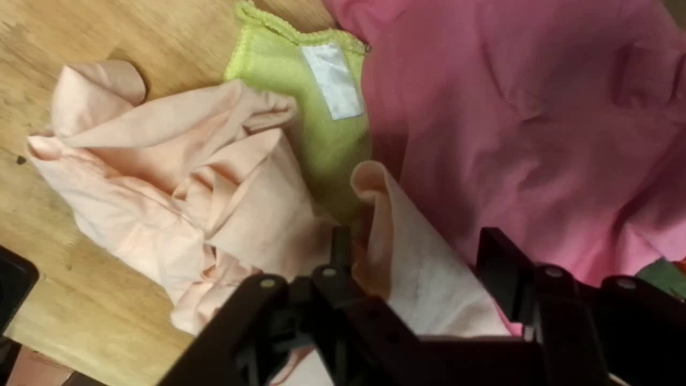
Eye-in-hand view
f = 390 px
Where in the image can you see a yellow cloth? Format: JSON

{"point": [332, 155]}

Of the two, the surface at (388,354) and the surface at (507,281), which is closest to the camera? Format: JSON

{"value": "surface at (388,354)"}

Give a pixel on the peach cloth, and its distance along the optical axis in millimetres. Format: JSON

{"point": [251, 198], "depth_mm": 163}

I need to know: is the surface at (222,217) over 380 millimetres from the camera? Format: JSON

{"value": false}

Give a pixel on a pink cloth, and its distance along the optical axis in millimetres. Format: JSON

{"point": [514, 124], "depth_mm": 189}

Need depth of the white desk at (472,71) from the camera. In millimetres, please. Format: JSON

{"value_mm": null}

